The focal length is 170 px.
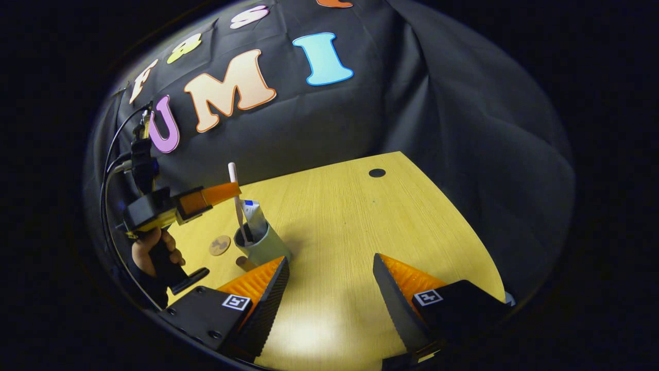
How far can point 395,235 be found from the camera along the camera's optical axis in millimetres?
300

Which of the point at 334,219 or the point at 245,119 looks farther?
the point at 245,119

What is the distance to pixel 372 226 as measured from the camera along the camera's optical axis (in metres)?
0.338

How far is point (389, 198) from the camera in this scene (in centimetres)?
40.2

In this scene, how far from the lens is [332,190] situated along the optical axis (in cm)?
49.1

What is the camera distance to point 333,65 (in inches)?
17.95

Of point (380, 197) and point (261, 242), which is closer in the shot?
point (261, 242)

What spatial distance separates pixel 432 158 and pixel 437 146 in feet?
0.239

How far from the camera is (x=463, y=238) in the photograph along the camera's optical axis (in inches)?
9.21

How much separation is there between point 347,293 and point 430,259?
0.158m

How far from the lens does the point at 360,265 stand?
0.264 meters

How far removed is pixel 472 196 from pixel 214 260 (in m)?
0.980

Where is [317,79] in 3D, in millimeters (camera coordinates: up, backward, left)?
(468, -488, 47)

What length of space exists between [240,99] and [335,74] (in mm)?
388

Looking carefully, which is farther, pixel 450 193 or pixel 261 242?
pixel 450 193

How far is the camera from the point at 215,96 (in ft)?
1.527

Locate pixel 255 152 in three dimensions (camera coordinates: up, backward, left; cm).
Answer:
(17.6, -63.2, 31.6)

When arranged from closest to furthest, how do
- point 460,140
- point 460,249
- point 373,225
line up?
point 460,249
point 373,225
point 460,140

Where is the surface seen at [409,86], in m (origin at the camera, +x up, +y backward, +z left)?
(0.498, -0.514, -0.336)

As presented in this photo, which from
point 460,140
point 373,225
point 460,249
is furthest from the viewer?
point 460,140

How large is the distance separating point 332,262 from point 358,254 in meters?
0.051

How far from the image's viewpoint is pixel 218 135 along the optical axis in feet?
1.872

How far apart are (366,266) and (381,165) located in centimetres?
41.5
